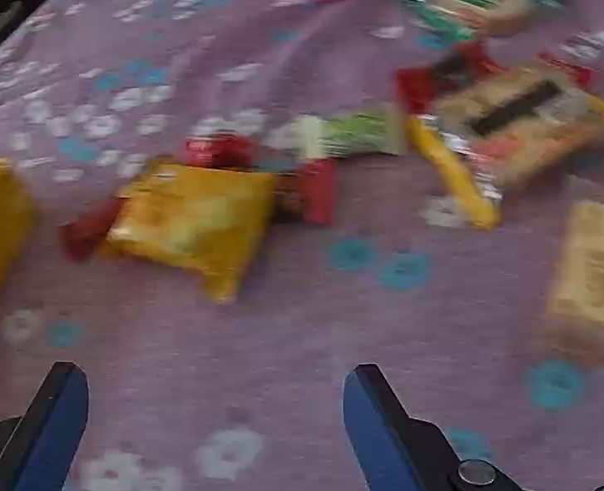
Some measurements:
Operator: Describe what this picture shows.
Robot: Several wrapped, snack-like packets lie scattered on a purple cloth with white and blue flowers, with two blue and black gripper fingers at the bottom edge.
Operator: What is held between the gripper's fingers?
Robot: Nothing
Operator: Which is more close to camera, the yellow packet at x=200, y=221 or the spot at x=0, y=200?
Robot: the yellow packet
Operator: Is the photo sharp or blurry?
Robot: Blurry
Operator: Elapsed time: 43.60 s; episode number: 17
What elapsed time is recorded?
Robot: 43.60 s
